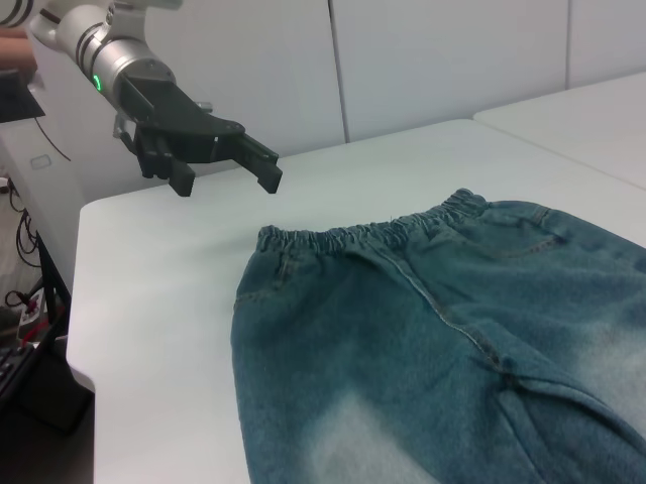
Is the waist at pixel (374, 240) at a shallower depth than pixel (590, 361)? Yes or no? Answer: no
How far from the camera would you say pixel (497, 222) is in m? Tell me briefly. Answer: 0.609 metres, roughly.
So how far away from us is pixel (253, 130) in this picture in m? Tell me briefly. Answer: Roughly 0.913 metres from the viewpoint.
